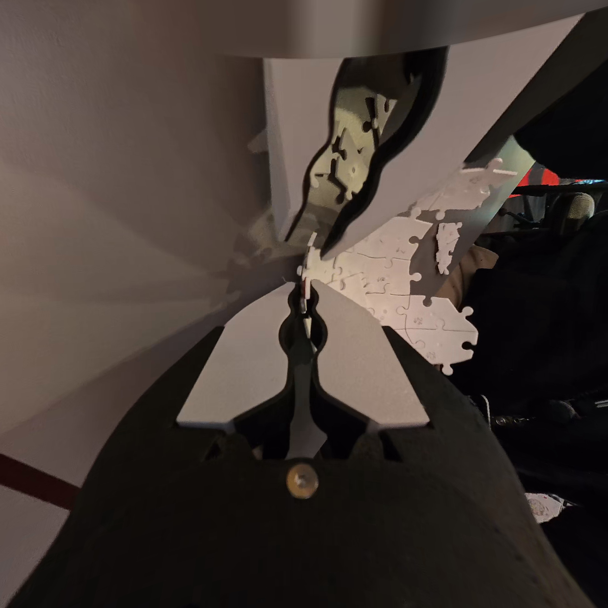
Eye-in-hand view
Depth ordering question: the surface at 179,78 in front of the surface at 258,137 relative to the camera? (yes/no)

Yes.

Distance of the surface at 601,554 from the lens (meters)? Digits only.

0.212

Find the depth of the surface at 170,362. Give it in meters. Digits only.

0.111

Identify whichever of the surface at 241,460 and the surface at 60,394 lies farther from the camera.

surface at 60,394

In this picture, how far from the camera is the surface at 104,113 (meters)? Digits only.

0.083

